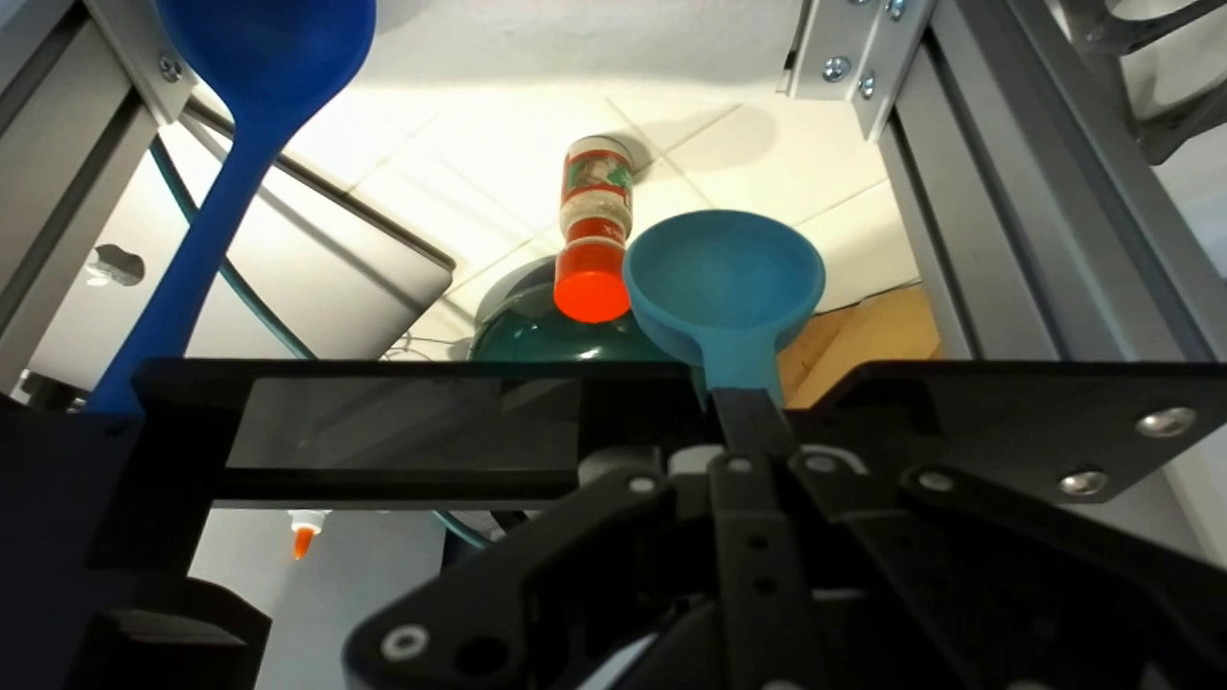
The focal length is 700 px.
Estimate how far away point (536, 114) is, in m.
0.421
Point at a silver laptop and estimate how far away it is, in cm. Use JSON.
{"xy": [335, 259], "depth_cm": 51.2}
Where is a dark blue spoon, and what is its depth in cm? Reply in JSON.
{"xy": [268, 57], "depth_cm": 29.7}
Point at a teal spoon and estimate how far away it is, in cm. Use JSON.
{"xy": [724, 267], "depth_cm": 22.6}
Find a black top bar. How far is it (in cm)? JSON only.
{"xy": [403, 422], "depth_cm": 18.9}
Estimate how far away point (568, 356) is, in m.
0.488
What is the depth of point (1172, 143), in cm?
42.3
